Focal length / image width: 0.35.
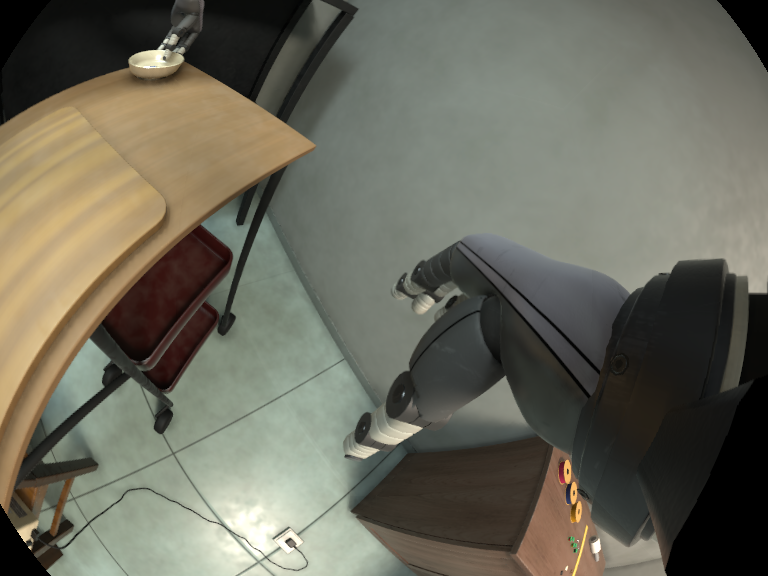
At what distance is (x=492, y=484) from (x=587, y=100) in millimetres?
1215

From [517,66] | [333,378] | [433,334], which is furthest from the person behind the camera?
[333,378]

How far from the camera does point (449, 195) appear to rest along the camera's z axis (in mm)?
792

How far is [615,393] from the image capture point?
0.098 feet

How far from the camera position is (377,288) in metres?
1.091

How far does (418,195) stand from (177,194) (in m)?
0.758

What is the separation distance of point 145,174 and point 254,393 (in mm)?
1024

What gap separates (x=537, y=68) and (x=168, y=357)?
150.0 cm

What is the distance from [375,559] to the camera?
0.816m

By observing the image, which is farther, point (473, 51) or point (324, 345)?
point (324, 345)

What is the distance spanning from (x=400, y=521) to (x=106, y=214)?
1.149 meters

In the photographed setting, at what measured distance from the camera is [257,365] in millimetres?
1060

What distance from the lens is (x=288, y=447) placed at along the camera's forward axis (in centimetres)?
95.1

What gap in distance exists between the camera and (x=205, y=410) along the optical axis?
0.818 metres

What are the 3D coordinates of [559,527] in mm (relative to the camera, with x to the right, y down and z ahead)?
(574, 784, 472)

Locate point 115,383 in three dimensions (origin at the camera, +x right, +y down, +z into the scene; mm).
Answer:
(-394, 140, 227)

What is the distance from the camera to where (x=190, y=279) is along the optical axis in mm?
544

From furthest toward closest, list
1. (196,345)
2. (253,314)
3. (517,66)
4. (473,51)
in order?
(253,314)
(196,345)
(473,51)
(517,66)

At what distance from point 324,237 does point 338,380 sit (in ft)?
2.328

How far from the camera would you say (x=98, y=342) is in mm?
155

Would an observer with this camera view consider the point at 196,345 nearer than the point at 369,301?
Yes

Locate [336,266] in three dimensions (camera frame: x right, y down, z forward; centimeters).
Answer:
(-22.0, -10.0, 121.4)

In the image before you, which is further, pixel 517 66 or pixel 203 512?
pixel 203 512
